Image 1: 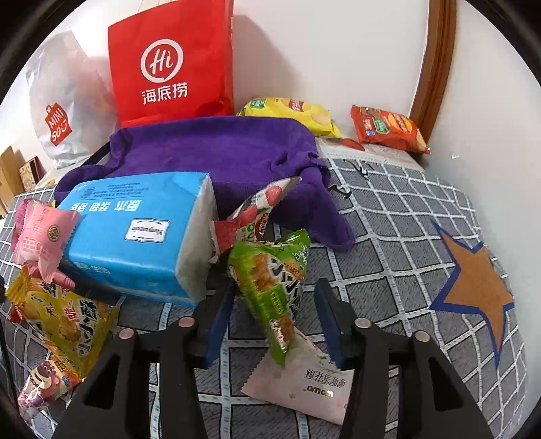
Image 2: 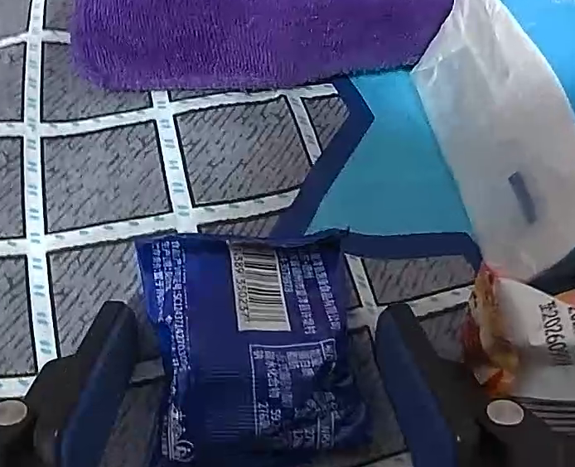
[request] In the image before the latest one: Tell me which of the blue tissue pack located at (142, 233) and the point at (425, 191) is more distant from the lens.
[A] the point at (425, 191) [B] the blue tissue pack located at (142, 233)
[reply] [A]
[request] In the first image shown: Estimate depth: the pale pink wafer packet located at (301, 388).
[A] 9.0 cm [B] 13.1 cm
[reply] [A]
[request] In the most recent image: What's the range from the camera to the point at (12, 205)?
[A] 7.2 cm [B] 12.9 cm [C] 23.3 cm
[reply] [B]
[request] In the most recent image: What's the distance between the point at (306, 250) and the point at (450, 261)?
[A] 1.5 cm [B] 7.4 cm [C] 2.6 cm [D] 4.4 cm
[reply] [D]
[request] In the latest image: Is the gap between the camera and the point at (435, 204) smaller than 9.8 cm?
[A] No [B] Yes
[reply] [A]
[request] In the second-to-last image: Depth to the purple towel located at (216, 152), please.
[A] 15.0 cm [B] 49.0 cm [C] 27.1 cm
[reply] [C]
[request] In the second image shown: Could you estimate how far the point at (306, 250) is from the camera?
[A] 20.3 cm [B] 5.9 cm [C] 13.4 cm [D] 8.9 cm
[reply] [C]
